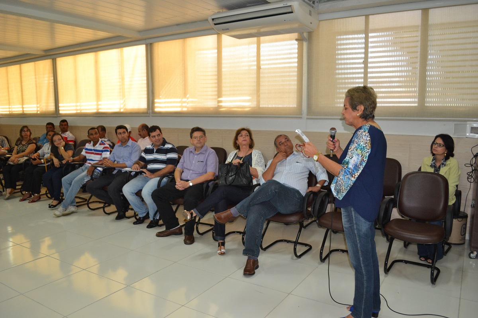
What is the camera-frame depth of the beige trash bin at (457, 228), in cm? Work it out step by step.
Opposite edges: (463, 212), (456, 245)
True size across the view ≈ 37.0 cm
Size in pixels = sqrt((463 - 456)^2 + (245 - 212)^2) = 34 px
Focal length ≈ 360 px
Depth = focal length * true size / size in pixels = 360 * 37.0 / 34 = 391.8 cm
